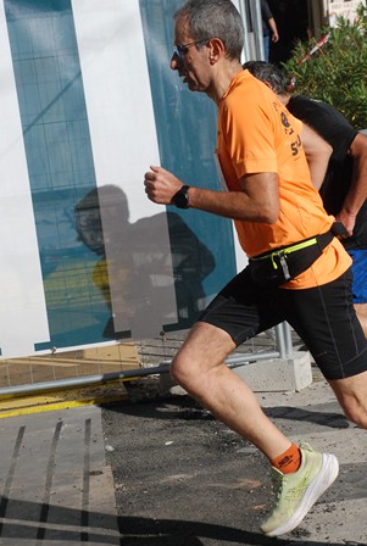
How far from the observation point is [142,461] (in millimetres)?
5788

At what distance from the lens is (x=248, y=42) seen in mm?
6697

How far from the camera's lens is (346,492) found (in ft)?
16.4

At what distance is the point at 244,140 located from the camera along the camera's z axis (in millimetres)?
3912

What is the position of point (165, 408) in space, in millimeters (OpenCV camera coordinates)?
(-103, 763, 6754)

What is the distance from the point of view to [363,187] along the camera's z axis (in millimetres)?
5472

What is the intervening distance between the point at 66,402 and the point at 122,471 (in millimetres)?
1405

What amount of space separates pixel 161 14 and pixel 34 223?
135cm

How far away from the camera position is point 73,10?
6.55 m

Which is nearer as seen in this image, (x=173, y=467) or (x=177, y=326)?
(x=173, y=467)

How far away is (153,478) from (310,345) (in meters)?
1.61

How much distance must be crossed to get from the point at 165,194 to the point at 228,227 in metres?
2.72

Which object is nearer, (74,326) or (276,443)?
(276,443)

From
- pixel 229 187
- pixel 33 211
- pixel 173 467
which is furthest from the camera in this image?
pixel 33 211

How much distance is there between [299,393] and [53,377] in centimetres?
157

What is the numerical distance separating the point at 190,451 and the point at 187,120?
1.93m

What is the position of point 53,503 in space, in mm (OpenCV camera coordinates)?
(-573, 1014, 5277)

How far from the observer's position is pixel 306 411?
637 cm

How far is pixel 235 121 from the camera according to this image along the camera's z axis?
3.92 metres

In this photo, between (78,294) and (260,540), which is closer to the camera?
(260,540)

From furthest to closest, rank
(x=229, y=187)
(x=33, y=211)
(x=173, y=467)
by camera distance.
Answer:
(x=33, y=211) → (x=173, y=467) → (x=229, y=187)

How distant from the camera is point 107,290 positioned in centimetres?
683

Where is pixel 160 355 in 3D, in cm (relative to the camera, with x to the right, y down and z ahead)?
(-14, 50, 729)
